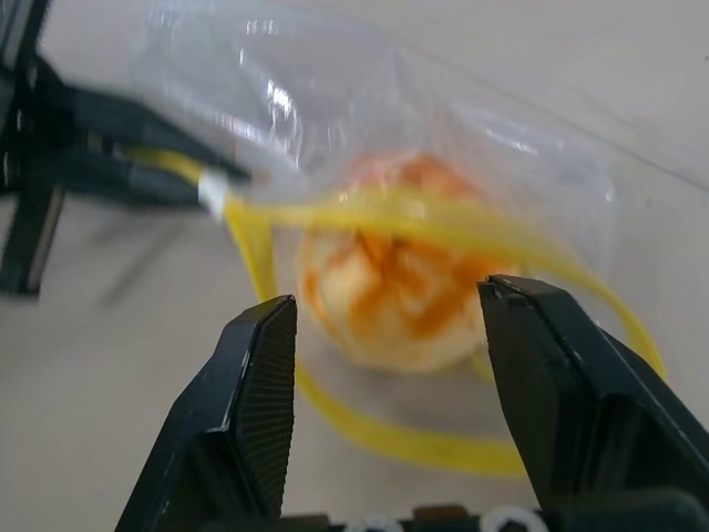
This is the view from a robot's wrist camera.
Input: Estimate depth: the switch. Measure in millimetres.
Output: Switch not found
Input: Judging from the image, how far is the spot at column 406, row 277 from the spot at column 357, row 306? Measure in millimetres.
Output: Approximately 16mm
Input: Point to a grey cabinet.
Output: Can't see any grey cabinet
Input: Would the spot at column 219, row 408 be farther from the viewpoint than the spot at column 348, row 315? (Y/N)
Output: N
